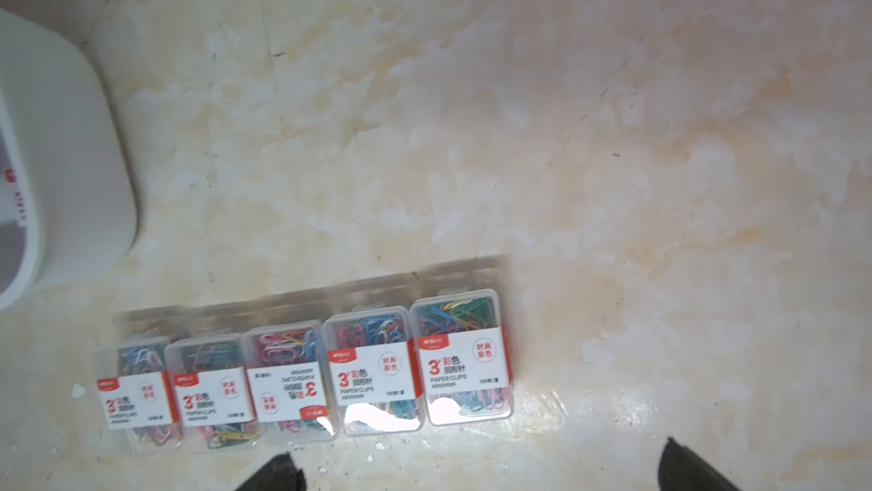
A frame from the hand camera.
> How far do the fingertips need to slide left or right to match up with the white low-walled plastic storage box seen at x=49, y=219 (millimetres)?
Around 222 mm left.
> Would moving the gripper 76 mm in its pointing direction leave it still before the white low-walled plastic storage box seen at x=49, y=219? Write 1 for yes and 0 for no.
1
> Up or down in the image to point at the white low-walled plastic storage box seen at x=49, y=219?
Camera frame says up.
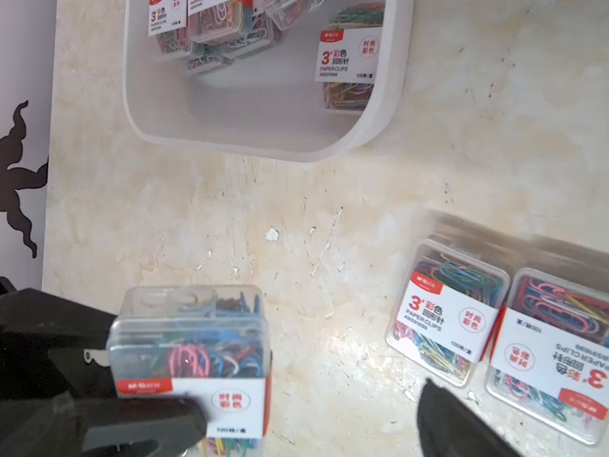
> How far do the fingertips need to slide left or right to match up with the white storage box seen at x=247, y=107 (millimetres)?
Around 4 mm left.
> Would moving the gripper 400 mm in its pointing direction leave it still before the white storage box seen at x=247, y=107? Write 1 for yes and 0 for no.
0
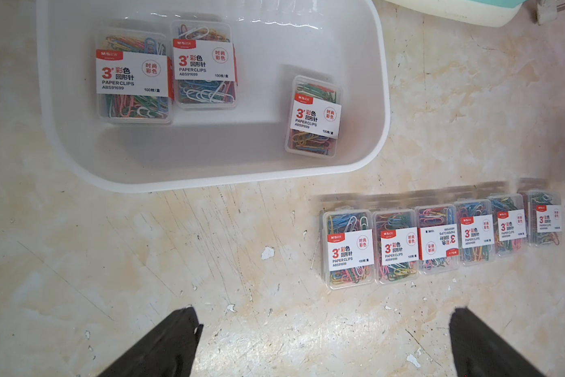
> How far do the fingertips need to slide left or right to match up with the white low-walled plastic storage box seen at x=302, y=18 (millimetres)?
Around 14 mm left.
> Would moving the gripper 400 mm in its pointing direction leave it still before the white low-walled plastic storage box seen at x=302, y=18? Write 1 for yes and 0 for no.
0
